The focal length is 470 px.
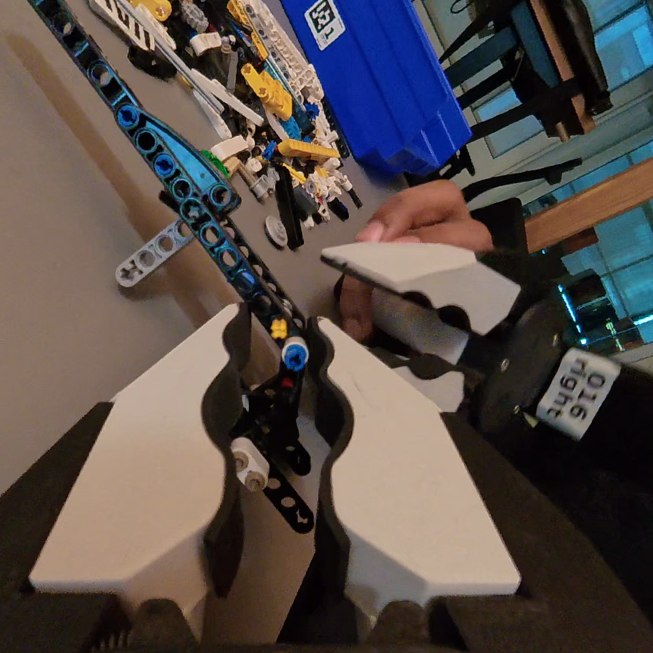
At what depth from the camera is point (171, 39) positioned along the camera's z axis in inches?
9.95

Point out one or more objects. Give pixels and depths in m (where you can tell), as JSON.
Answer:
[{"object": "black beam assembly", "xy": [66, 22], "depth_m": 0.138}, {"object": "white connector", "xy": [249, 462]}, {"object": "short grey beam", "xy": [151, 254], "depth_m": 0.155}]

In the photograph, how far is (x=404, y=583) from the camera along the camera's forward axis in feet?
0.210

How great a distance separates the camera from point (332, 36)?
19.43 inches

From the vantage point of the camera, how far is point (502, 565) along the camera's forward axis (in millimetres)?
66

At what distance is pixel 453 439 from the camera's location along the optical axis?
0.088 meters

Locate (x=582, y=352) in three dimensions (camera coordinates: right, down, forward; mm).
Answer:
(126, 15, 247)

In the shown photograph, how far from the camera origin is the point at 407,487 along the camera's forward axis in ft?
0.253

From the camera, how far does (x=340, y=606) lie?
0.609ft

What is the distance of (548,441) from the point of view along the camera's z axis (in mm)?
321
